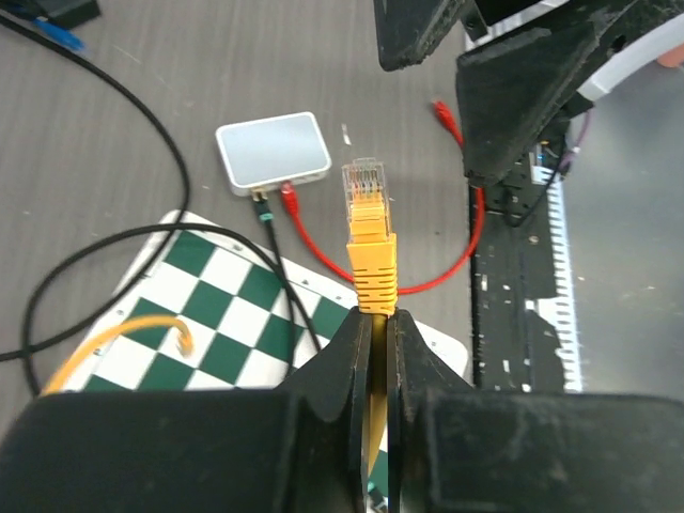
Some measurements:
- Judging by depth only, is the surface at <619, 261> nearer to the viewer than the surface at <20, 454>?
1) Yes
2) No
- 2)
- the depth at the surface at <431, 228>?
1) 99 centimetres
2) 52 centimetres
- 2)
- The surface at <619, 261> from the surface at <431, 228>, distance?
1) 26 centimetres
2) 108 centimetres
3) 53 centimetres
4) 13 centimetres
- 1)
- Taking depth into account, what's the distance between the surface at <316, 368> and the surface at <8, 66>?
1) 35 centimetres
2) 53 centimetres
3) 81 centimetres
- 2)
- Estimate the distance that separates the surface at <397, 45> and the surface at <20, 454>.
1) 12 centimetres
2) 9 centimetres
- 1)
